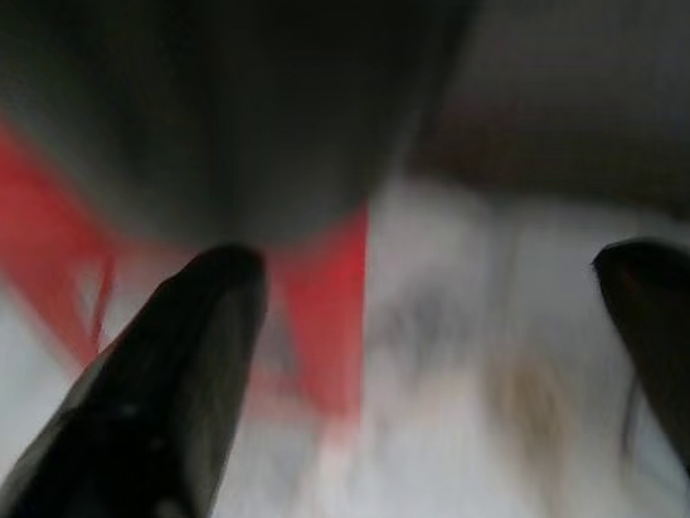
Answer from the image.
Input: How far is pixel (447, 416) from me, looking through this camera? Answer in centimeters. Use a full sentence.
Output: The range from the camera to pixel (447, 416) is 69.2 cm.
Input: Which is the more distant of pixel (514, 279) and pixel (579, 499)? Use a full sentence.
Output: Of pixel (514, 279) and pixel (579, 499), the one sitting further away is pixel (514, 279).
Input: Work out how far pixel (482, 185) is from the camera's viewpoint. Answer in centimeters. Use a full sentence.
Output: As far as I can tell, pixel (482, 185) is 83.9 cm from the camera.
